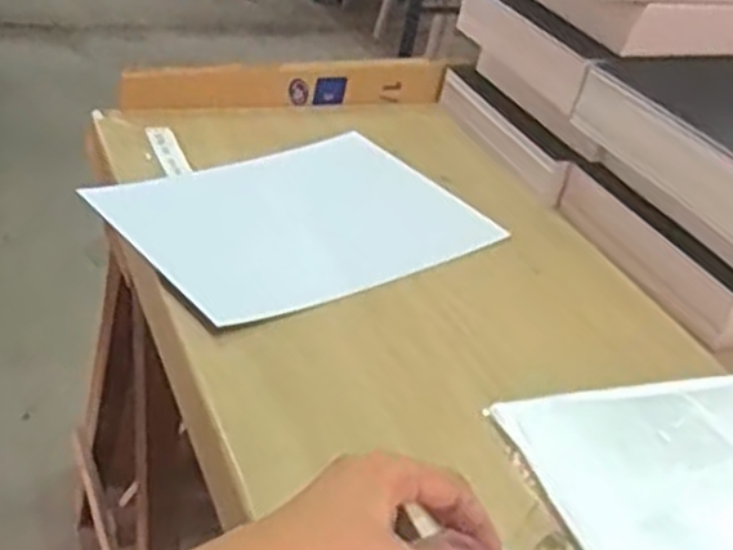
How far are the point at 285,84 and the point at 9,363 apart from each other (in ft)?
4.105

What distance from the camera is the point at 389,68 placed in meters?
1.338

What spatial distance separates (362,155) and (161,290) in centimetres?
36.7

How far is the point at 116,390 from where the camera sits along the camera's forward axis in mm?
1423

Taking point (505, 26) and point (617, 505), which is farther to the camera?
point (505, 26)

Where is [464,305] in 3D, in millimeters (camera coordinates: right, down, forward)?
(86, 28, 917)

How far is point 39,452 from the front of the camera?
1.989m

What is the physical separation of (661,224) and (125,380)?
782 millimetres

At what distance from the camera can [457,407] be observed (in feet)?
2.590

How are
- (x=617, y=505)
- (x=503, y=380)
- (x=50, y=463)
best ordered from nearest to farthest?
(x=617, y=505)
(x=503, y=380)
(x=50, y=463)

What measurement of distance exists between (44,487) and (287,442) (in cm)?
139.5

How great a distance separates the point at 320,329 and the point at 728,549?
34.6cm

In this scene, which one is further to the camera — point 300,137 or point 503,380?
point 300,137

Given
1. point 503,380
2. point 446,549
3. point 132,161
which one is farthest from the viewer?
point 132,161

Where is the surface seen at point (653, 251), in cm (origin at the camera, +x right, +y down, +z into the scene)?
(29.0, -2.6, 104.2)

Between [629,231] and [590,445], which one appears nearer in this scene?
[590,445]

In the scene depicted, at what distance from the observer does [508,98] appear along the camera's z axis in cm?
134.4

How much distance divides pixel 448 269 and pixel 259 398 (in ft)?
0.957

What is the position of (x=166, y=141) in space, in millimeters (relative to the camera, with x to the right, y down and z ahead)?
(-243, -161, 1114)

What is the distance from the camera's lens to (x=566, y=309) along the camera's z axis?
959mm

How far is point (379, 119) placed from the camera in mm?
1303

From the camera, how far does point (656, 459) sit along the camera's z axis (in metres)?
0.760

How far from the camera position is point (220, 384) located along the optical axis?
0.761 metres
